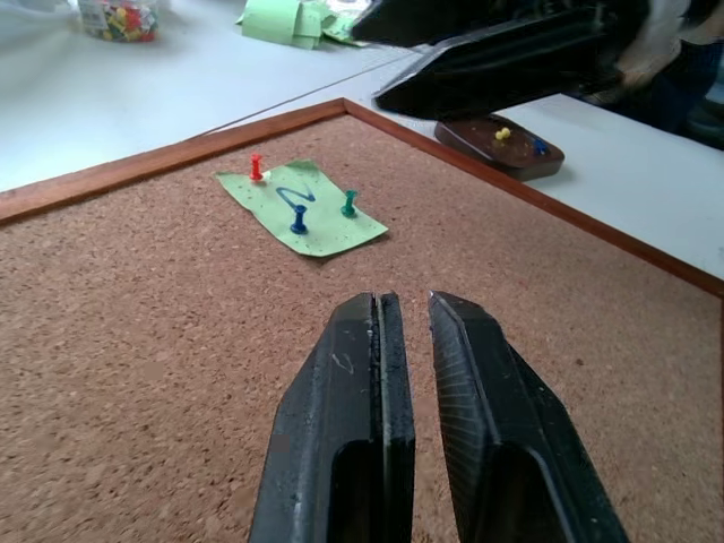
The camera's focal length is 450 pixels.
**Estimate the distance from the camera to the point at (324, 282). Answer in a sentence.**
From the viewpoint of this photo, the point at (324, 282) is 18.6 cm away.

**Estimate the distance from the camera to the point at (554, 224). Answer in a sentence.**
From the viewpoint of this photo, the point at (554, 224) is 26.8 cm away.

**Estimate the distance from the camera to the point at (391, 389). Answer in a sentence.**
From the viewpoint of this photo, the point at (391, 389) is 6.6 cm away.

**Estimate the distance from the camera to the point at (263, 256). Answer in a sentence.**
From the viewpoint of this photo, the point at (263, 256) is 19.0 cm away.

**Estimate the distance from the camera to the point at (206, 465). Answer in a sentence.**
From the viewpoint of this photo, the point at (206, 465) is 12.1 cm away.

